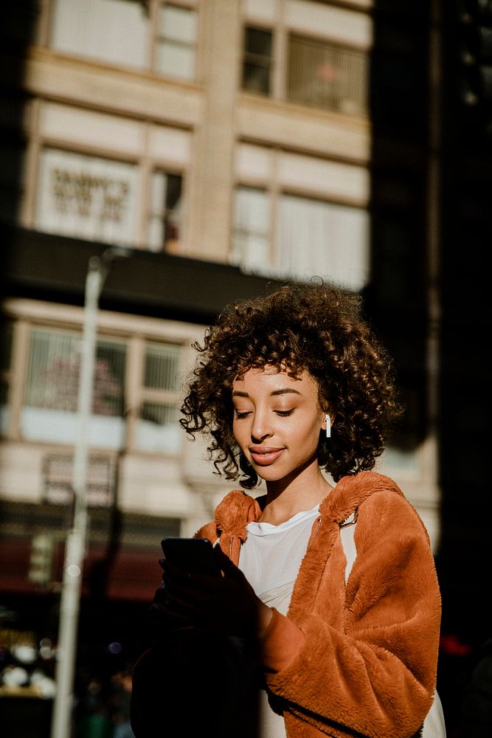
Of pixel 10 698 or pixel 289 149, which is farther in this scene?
pixel 289 149

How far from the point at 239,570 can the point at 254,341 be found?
2.69ft

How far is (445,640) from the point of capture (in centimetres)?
1558

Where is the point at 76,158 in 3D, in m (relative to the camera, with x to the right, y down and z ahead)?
(-4.02, -4.99, 21.17)

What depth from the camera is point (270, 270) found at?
22062 millimetres

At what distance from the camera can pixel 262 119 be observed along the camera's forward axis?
22.6 meters

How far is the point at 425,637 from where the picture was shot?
2203 millimetres

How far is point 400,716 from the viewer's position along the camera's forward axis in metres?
2.14

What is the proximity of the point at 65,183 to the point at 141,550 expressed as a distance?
8.68 m

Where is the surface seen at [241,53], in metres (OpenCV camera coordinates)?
(-0.11, -8.12, 23.00)

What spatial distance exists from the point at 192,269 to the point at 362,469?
18281 mm

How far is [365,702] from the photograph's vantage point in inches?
83.6

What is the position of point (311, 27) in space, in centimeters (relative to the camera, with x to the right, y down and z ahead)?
(174, -903, 2362)

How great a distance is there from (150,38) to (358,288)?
26.6 feet

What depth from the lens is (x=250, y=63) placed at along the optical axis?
75.8 ft

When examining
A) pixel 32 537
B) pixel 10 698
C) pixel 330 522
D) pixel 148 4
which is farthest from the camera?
pixel 148 4

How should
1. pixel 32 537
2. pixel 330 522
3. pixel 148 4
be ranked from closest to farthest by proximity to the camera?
pixel 330 522, pixel 32 537, pixel 148 4

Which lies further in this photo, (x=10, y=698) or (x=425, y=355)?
(x=425, y=355)

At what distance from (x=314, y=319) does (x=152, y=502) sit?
1739 cm

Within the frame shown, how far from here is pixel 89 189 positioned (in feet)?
69.6

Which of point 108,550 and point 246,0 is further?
point 246,0

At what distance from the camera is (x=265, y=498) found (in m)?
2.99

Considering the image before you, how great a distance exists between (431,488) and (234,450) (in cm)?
1918
